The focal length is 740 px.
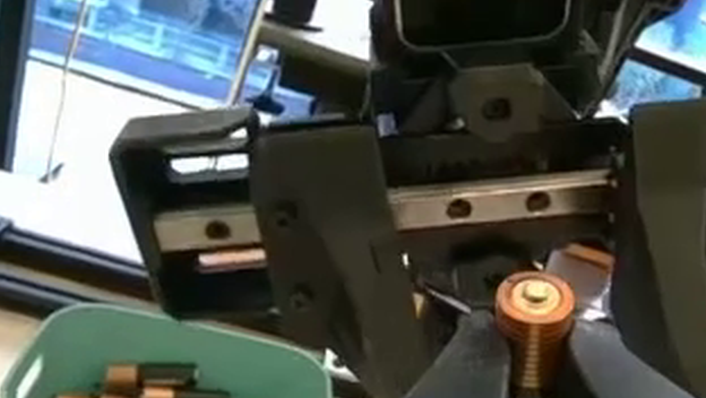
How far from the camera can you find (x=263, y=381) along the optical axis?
1.437ft

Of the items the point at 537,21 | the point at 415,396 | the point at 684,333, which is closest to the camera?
the point at 415,396

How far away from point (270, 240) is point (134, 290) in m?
0.400

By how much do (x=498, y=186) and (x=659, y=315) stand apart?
57 mm

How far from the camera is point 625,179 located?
16.2cm

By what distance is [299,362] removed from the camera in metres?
0.435

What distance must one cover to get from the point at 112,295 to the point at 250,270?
35.8 cm

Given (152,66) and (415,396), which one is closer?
(415,396)

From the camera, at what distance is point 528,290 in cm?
9.6

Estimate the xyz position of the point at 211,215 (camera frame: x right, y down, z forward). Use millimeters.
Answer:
(-35, 4, 189)

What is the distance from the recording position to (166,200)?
19.0 cm

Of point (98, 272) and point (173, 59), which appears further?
point (173, 59)

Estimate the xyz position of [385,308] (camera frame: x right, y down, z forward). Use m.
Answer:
(0.007, 0.022, 0.148)

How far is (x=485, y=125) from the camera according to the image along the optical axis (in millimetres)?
182

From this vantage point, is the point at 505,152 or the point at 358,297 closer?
the point at 358,297

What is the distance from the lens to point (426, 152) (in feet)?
0.608

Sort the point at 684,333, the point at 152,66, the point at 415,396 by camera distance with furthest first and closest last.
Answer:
the point at 152,66 > the point at 684,333 > the point at 415,396

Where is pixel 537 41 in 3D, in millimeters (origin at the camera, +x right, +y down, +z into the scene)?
(48, -40, 186)

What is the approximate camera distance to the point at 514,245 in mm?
191

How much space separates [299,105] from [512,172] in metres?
0.668

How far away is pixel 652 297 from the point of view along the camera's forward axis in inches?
5.60

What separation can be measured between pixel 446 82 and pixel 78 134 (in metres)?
2.690

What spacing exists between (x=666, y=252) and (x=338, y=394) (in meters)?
0.381
